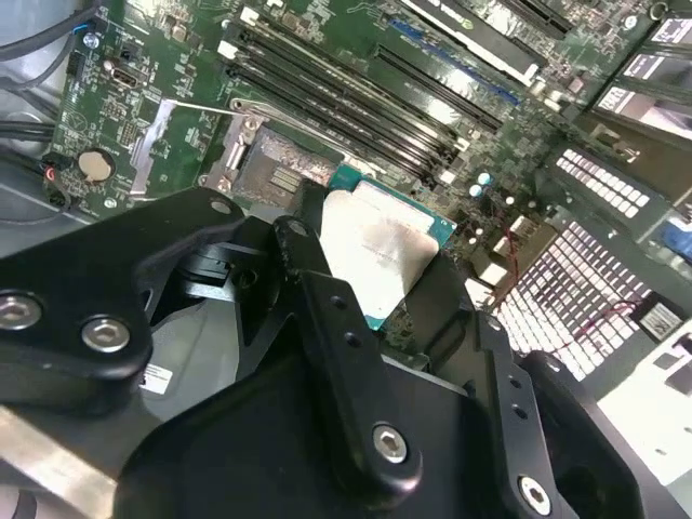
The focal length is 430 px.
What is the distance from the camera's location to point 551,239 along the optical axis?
0.894ft

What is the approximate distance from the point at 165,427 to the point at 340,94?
23.5 centimetres

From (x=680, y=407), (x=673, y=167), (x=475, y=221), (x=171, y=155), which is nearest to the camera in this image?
(x=673, y=167)

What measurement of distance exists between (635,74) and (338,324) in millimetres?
271

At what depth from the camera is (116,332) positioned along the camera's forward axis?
0.204 ft

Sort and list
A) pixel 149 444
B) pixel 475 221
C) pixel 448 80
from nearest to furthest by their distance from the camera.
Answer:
1. pixel 149 444
2. pixel 448 80
3. pixel 475 221

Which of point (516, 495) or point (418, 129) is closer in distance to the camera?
point (516, 495)

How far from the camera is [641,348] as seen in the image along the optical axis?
17.6 cm

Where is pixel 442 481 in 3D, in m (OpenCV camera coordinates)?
(0.016, 0.036, 0.068)

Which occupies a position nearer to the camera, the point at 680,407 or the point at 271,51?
the point at 271,51

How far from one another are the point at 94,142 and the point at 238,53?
0.116 m

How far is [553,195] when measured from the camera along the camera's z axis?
284mm

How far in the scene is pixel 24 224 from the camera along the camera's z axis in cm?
26.3

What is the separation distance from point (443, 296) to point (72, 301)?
0.331 feet

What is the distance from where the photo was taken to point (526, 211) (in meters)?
0.297

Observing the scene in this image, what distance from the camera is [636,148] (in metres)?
0.214

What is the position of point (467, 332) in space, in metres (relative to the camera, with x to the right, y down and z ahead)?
(0.034, 0.021, 0.117)

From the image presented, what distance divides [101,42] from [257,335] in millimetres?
237

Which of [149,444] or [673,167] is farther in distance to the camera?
[673,167]

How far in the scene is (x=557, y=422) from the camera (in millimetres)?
101

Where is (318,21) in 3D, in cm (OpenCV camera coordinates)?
(-1.5, -13.4, 24.1)

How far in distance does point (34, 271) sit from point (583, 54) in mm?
294

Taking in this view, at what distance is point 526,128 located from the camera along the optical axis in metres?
0.273
